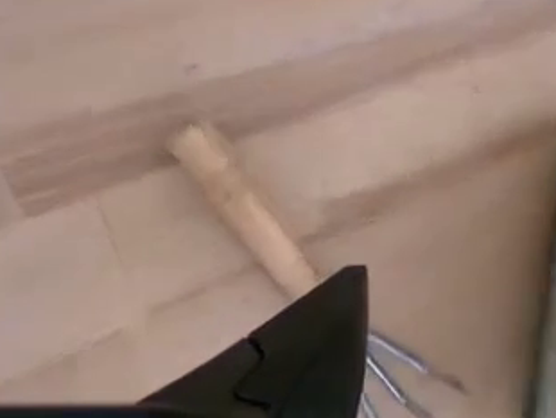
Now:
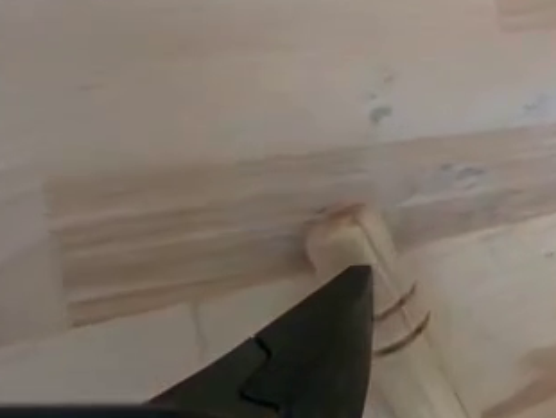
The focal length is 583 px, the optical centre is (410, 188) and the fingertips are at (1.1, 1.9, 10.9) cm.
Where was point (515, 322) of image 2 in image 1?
[315, 182]
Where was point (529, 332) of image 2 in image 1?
[327, 190]
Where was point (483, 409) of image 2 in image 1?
[301, 238]
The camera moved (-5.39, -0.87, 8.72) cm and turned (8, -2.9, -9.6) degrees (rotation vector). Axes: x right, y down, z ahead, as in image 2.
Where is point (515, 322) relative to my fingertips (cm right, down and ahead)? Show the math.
In image 1: (315, 182)
Lens distortion: small
Without the rotation = (315, 182) rotated by (-8, 2.9, 9.6) degrees = (340, 250)
Parallax in x = 340 - 515 = -175 px
Pixels from centre = 340 - 410 = -70 px
Depth = (focal length * move right - pixels from centre * move ahead) / parallax = (583 * (-5.39) - (-70) * 8.72) / (-175) = (-3142.37 - (-610.4)) / (-175) = -2531.97 / (-175) = 14.5 cm
Right of the camera = (x - centre x) * depth / focal length = (515 - 410) * 14.5 / 583 = 2.6 cm
Down from the camera = (y - centre y) * depth / focal length = (322 - 188) * 14.5 / 583 = 3.3 cm
From the fingertips = (right, down, depth) - fingertips = (2.6, 3.3, 14.5) - (1.1, 1.9, 10.9) = (1.5, 1.4, 3.6) cm
Is that point where the fingertips would close? no
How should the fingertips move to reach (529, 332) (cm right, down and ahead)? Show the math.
In image 1: (327, 190)
Lens distortion: small
Without the rotation = (327, 190) rotated by (-8, 2.9, 9.6) degrees = (350, 260)
Parallax in x = 350 - 529 = -179 px
Pixels from centre = 350 - 410 = -60 px
Depth = (focal length * move right - pixels from centre * move ahead) / parallax = (583 * (-5.39) - (-60) * 8.72) / (-179) = (-3142.37 - (-523.2)) / (-179) = -2619.17 / (-179) = 14.6 cm
Right of the camera = (x - centre x) * depth / focal length = (529 - 410) * 14.6 / 583 = 3.0 cm
Down from the camera = (y - centre y) * depth / focal length = (332 - 188) * 14.6 / 583 = 3.6 cm
From the fingertips = (right, down, depth) - fingertips = (3.0, 3.6, 14.6) - (1.1, 1.9, 10.9) = (1.9, 1.7, 3.7) cm
Is that point where the fingertips would close? no
